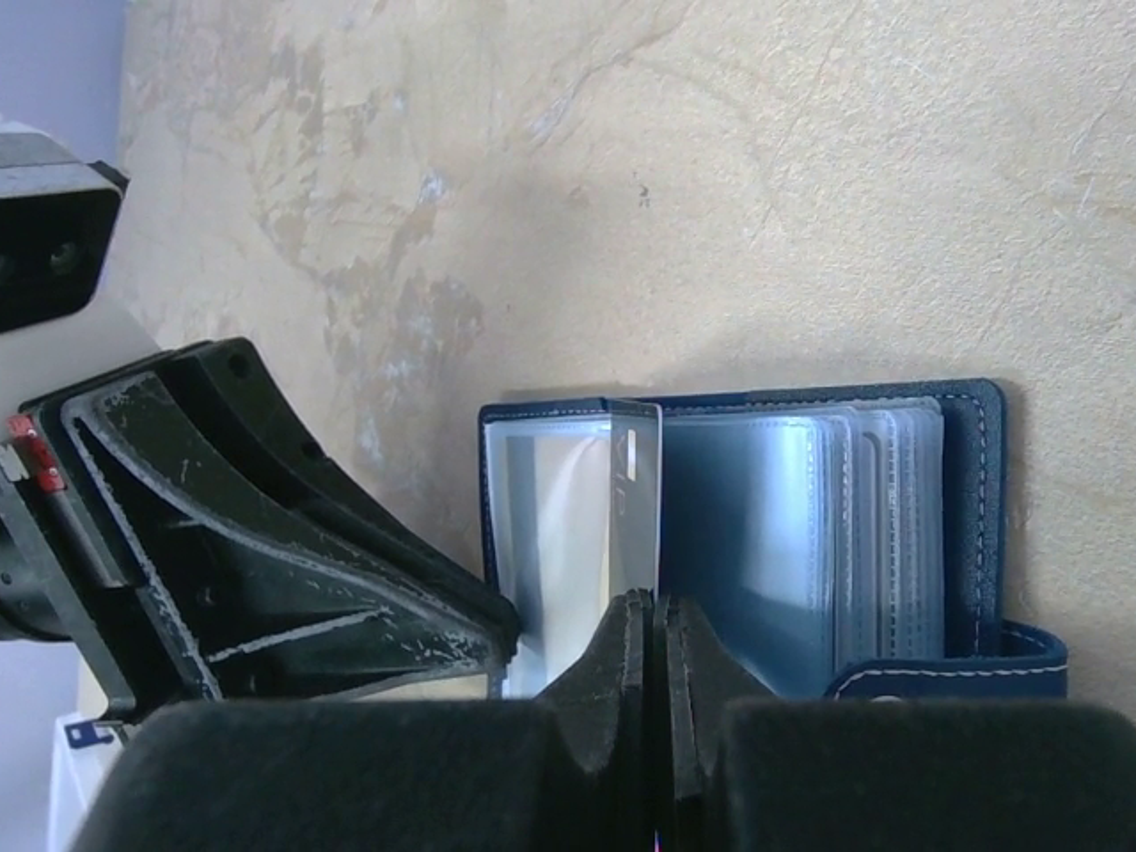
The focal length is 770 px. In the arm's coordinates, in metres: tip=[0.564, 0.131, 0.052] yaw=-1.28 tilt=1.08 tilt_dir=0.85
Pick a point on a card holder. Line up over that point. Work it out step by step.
Card holder: at (1017, 670)
Going straight down, the gripper lands at: (769, 608)
Gap right in the picture ~ 0.061 m
Gap up in the picture ~ -0.004 m
Picture right, in the arm's axes = (cos(yaw), sin(yaw)) = (cos(-1.28), sin(-1.28)) = (0.287, -0.958)
Picture up, in the arm's axes = (-sin(yaw), cos(yaw)) = (0.958, 0.287)
Move = gap right * picture right + gap up * picture up = 0.061 * (0.287, -0.958) + (-0.004) * (0.958, 0.287) = (0.014, -0.060) m
New position = tip + move = (0.564, 0.131) + (0.014, -0.060) = (0.578, 0.071) m
Distance to move = sqrt(0.014**2 + (-0.060)**2) = 0.062 m
Lined up before moving (within 0.02 m)? 0.062 >= 0.02, so no
